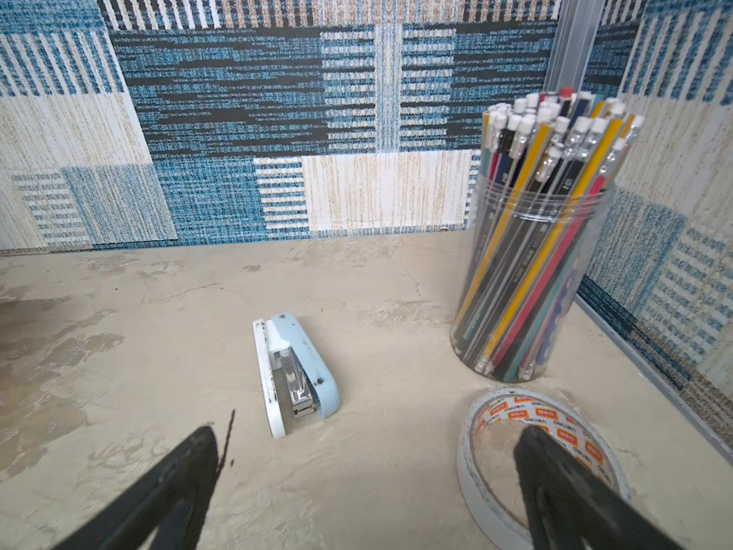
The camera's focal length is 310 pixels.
Find the depth of the surface at (50, 21). Answer: about 36.3 cm
Find the depth of the surface at (400, 443). Answer: about 21.8 cm
Find the depth of the surface at (128, 184). Answer: about 45.8 cm
Find the depth of the tape roll at (467, 471). Answer: about 18.3 cm
Find the depth of the pale blue stapler at (296, 372). Answer: about 24.1 cm
